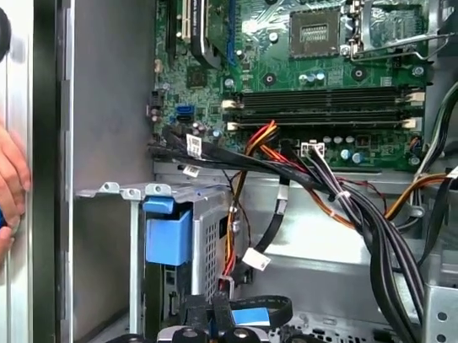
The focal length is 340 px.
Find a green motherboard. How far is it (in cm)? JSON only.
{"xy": [277, 33], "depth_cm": 30.4}
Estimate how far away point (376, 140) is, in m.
0.278
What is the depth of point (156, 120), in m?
0.342
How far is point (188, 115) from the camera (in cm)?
33.0
